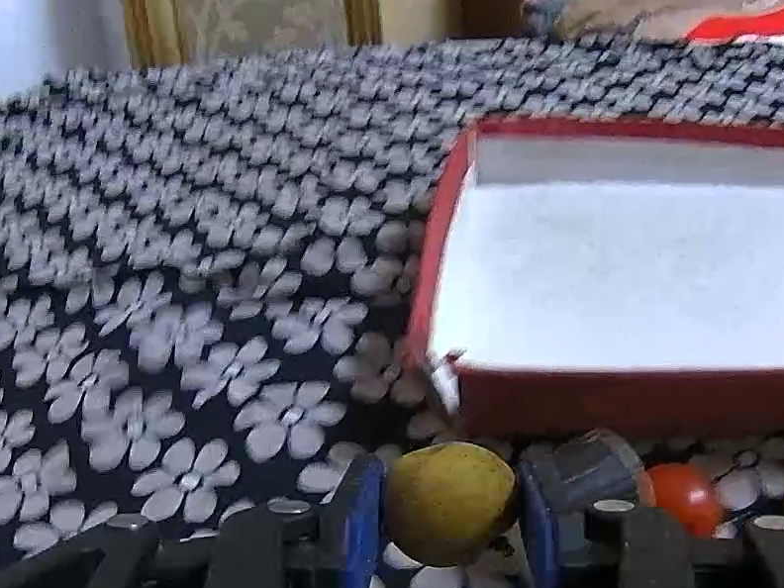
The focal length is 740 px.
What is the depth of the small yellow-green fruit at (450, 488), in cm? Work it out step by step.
Physical span: about 2.5 cm
Opposite edges: (450, 441), (450, 566)
Apparent span = 566 - 441 = 125 px
Depth = focal length * physical span / apparent span = 740 * 2.5 / 125 = 14.8 cm
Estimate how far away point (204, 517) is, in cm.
21.4
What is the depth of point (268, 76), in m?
0.60
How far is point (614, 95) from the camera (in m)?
0.52
